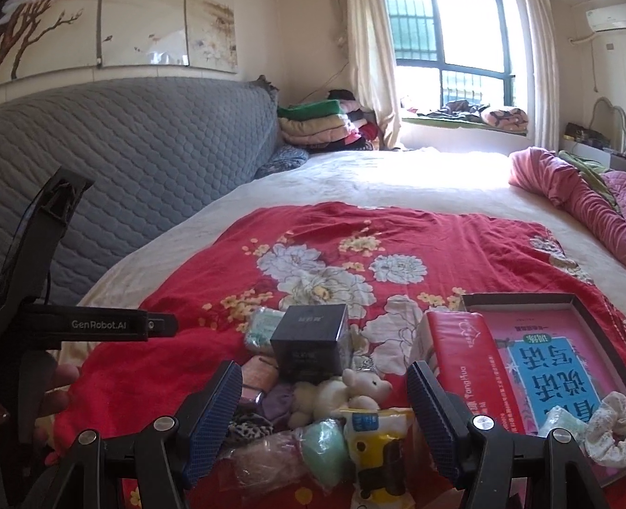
The depth of the book seen at (553,376) is 23.7 centimeters.
The depth of the spot at pixel (429,129) is 256.3 centimeters.
The depth of the white plush toy seen at (337,392) is 25.4 centimeters.
The depth of the mint sponge seen at (328,446) is 19.7 centimeters.
